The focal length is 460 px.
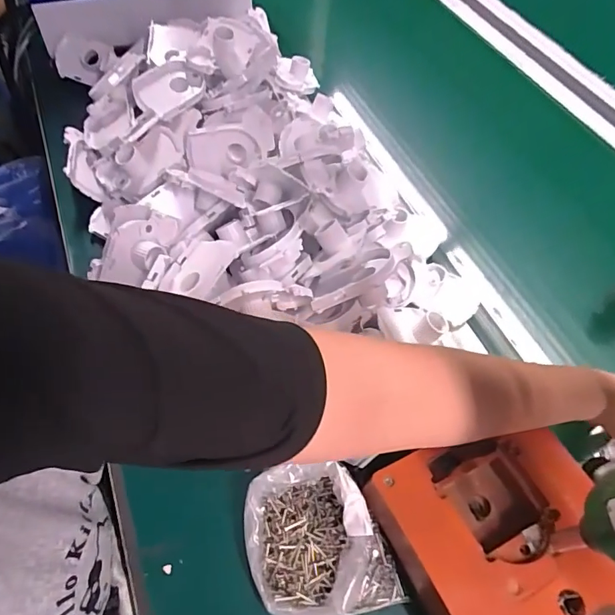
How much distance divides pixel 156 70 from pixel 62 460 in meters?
0.513

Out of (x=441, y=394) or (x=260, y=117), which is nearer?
(x=441, y=394)

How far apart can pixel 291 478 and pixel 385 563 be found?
99 millimetres

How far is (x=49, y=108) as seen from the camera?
0.698 metres

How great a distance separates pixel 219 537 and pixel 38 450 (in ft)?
0.745

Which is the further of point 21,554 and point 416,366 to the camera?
point 416,366

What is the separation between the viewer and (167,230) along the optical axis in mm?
480

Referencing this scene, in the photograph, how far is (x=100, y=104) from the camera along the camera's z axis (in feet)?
1.889

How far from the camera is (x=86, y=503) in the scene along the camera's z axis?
255 millimetres

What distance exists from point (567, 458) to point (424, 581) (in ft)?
0.485

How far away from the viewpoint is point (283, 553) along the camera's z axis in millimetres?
348

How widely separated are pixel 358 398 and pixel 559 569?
192mm

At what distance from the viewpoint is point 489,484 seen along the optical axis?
0.372m

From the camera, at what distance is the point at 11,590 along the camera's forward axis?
7.84 inches

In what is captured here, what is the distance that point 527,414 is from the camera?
0.308 m

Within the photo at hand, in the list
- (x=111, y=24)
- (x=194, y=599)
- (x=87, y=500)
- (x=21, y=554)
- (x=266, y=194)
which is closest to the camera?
(x=21, y=554)

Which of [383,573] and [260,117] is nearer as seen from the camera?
[383,573]

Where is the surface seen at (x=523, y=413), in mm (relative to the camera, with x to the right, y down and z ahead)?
(142, 72, 306)

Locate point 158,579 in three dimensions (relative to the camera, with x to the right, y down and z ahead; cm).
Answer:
(-11.8, 21.6, 34.4)

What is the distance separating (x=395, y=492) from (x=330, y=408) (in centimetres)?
11.0

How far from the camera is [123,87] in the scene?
1.885 ft

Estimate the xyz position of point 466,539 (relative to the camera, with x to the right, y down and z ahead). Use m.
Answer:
(0.113, 0.167, 0.321)

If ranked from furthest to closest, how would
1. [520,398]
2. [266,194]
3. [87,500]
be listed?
[266,194] > [520,398] > [87,500]
